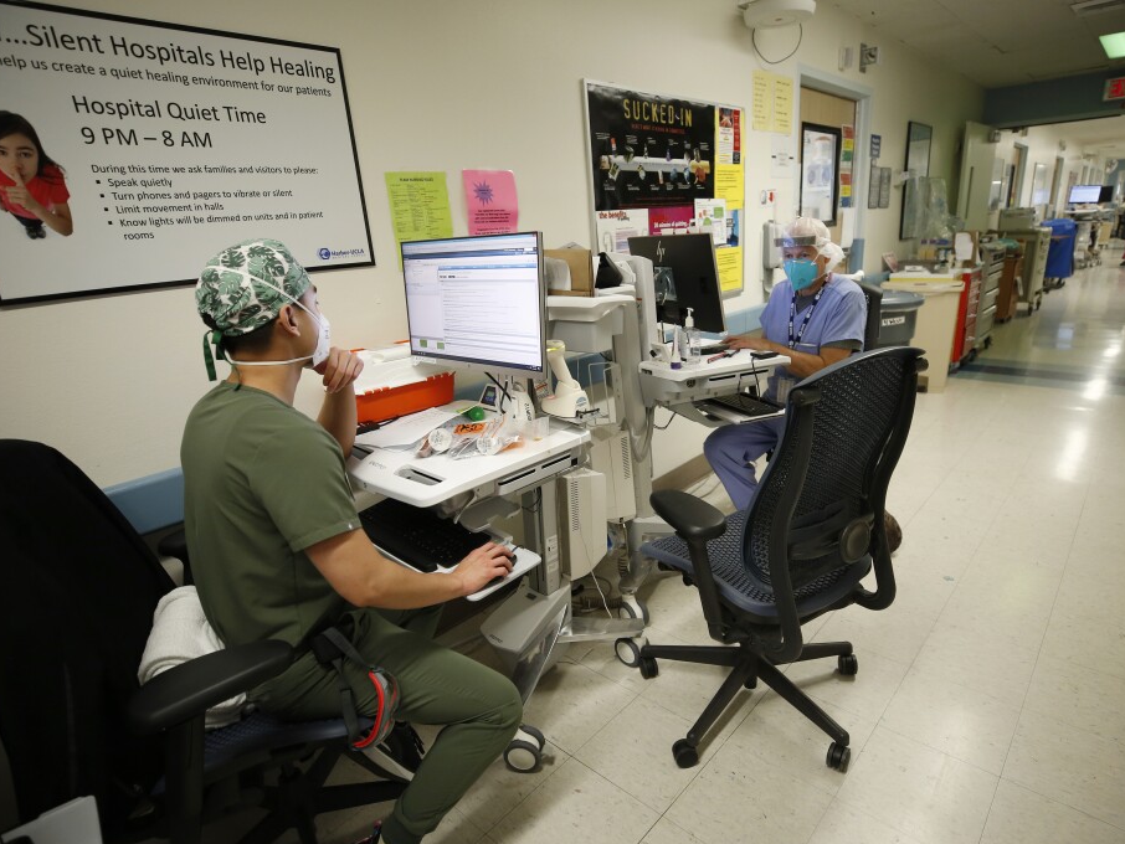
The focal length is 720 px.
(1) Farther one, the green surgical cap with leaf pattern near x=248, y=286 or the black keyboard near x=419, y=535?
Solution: I'd go with the black keyboard.
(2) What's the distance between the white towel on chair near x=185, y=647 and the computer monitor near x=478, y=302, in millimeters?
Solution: It's about 1153 mm.
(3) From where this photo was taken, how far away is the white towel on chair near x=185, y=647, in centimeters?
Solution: Its depth is about 146 cm.
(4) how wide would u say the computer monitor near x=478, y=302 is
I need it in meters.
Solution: About 0.50 m.
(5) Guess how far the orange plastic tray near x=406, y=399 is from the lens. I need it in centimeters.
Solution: The orange plastic tray near x=406, y=399 sits about 231 cm away.
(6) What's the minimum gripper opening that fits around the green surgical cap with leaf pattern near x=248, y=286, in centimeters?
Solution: Around 18 cm across.
